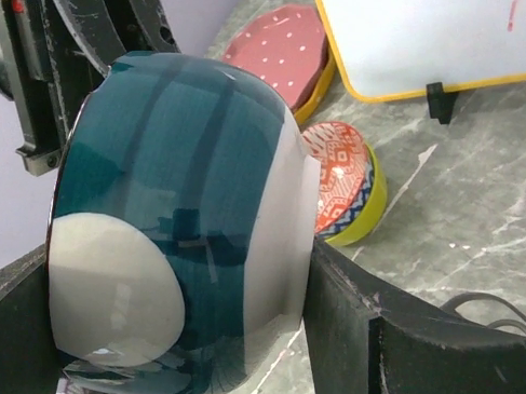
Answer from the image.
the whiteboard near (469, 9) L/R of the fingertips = right
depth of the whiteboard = 366 mm
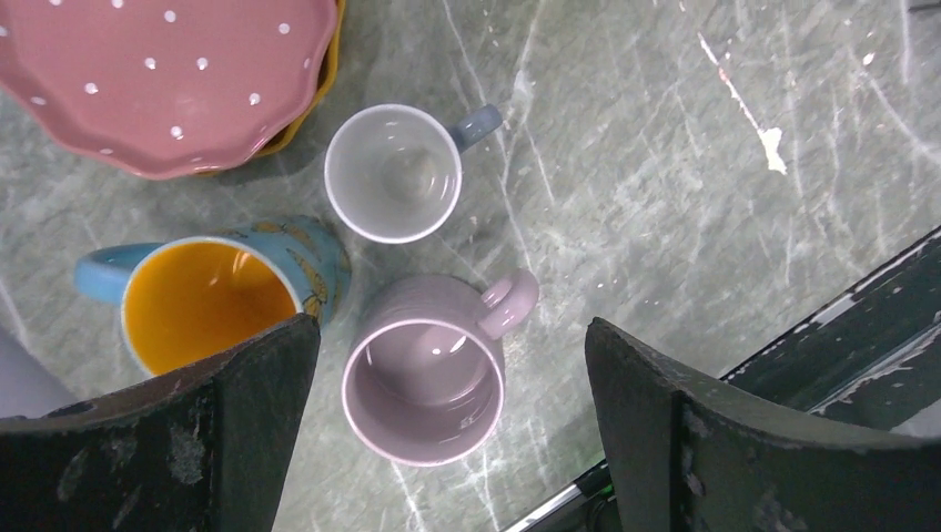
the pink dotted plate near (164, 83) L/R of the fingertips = left
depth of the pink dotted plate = 280 mm
